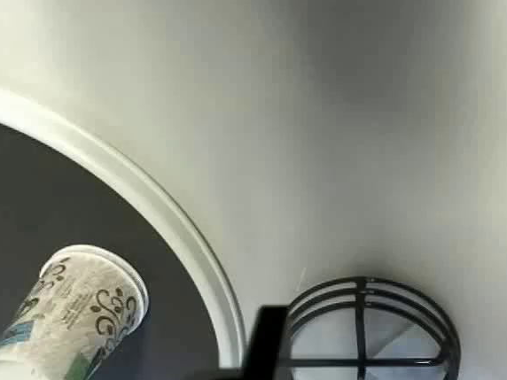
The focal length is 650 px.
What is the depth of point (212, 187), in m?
0.510
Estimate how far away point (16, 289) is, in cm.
56.9
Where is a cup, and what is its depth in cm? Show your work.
Pixel: (66, 330)
Endpoints: (23, 301), (97, 367)
Apparent size = √((97 − 23)² + (367 − 301)²) = 99 px
Real size ≈ 7.4 cm
Distance from the camera = focal length × real size ÷ apparent size = 650 × 7.4 ÷ 99 = 48.6 cm
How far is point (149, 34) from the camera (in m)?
0.450
